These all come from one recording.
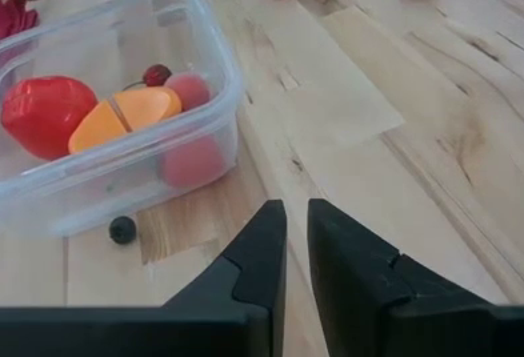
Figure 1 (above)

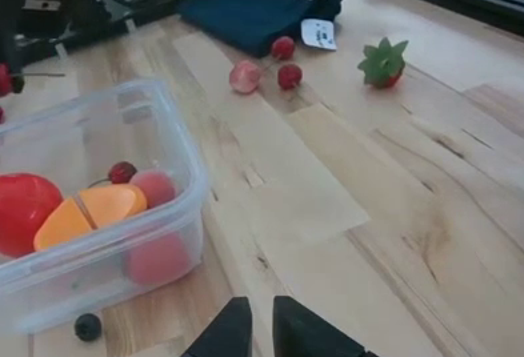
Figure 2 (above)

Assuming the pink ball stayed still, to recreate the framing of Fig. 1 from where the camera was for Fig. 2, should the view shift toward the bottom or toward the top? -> Toward the bottom.
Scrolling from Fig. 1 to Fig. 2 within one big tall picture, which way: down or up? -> Up.
